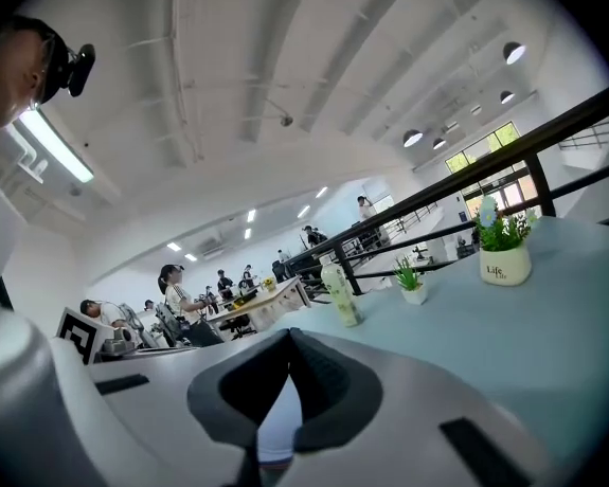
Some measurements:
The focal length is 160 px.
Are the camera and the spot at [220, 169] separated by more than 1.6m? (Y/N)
Y
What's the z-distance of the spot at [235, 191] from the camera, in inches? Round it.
Roughly 104in
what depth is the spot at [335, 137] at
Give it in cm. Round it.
Roughly 403cm
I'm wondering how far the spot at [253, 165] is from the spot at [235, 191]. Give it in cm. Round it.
Roughly 68cm
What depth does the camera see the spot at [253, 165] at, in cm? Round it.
Roughly 289cm
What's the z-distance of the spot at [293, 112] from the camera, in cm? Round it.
Roughly 293cm
